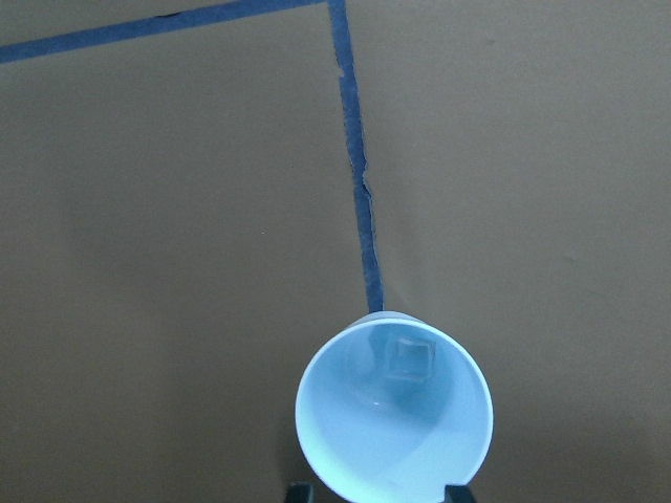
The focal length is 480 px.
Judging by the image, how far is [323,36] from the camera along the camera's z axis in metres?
0.27

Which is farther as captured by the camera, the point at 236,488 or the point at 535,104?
the point at 236,488

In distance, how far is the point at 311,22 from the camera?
0.27 meters

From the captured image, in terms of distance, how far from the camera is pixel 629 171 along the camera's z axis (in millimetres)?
256

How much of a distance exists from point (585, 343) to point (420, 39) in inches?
7.38

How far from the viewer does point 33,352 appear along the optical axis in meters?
0.29

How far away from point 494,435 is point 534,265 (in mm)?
96

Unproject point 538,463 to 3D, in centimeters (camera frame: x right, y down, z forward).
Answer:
(11.1, 11.8, 26.6)

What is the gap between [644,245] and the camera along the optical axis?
0.26m

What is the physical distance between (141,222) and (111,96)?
0.07 m

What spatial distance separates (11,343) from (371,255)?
0.22m

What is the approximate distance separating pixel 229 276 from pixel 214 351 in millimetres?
45

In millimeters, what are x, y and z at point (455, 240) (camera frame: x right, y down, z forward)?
(65, -5, 266)

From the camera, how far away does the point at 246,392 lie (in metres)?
0.28

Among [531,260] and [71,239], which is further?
[71,239]

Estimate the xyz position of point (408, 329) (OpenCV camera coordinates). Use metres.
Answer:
(0.039, 0.043, 0.264)

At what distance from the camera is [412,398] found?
26.3cm

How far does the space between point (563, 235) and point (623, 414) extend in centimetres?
10.3

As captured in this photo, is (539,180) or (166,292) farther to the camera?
(166,292)

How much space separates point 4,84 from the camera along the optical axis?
0.28 metres

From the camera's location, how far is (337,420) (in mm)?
239
